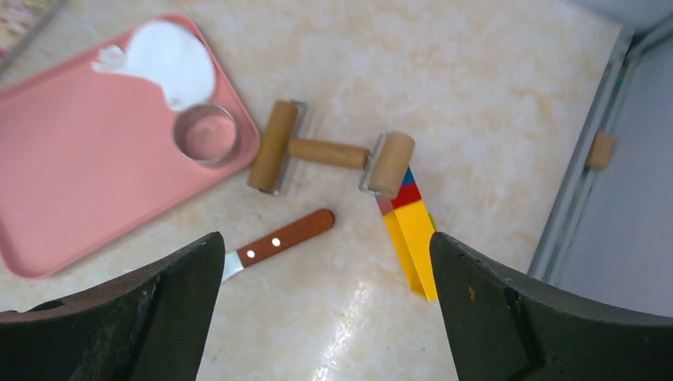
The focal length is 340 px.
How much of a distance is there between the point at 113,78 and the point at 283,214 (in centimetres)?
26.6

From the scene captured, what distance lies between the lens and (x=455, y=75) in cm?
44.5

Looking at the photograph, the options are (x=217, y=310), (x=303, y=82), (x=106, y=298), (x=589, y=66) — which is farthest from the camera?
(x=589, y=66)

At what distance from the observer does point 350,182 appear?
0.413 m

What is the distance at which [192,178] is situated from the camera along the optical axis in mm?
400

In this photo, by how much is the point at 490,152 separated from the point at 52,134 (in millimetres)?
530

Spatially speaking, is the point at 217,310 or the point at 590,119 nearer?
the point at 217,310

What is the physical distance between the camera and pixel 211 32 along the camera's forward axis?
0.434 meters

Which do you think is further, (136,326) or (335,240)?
(335,240)

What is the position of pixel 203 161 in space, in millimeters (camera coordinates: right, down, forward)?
(-146, -34, 375)

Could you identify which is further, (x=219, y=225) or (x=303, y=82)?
(x=303, y=82)

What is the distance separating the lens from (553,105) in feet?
1.470

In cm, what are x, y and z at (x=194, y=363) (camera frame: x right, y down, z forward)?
(-4.9, 5.9, 11.6)

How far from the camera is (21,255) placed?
1.230 feet

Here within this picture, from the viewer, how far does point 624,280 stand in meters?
0.359

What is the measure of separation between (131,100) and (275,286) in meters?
0.282

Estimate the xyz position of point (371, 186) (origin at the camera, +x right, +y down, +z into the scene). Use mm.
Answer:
(33, -6, 327)

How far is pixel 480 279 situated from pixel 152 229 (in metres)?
0.385

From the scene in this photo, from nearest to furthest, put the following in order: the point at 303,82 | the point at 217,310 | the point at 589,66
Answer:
the point at 217,310 < the point at 303,82 < the point at 589,66

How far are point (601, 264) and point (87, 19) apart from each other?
0.694 meters

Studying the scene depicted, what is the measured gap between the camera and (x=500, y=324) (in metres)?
0.086

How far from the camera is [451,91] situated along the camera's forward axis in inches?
17.37

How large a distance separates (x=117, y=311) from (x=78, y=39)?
1.608 ft
